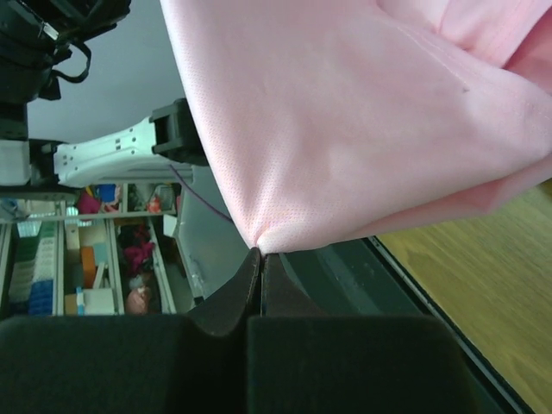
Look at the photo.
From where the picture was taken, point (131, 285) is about 2.28 meters away.
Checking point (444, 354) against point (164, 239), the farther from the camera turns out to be point (164, 239).
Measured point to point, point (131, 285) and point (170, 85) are 1.89 meters apart.
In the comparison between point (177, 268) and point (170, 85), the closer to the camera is point (170, 85).
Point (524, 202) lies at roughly 0.22 meters from the camera.
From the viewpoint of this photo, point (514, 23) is 0.21 meters away.
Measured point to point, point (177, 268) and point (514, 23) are 2.44 meters apart.
